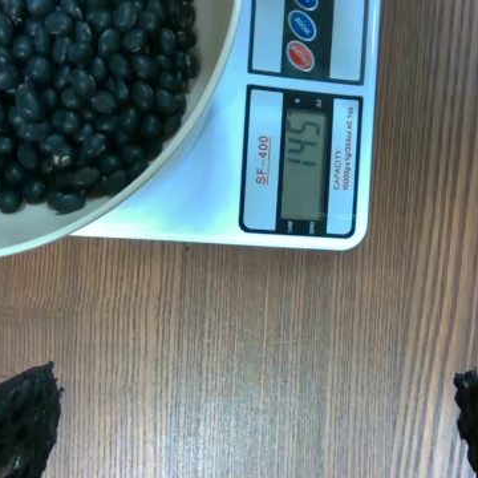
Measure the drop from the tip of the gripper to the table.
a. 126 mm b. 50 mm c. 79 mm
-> a
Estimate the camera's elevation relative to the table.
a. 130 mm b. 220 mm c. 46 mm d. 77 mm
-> b
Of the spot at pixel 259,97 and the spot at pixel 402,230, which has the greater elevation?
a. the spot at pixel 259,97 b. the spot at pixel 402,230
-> a
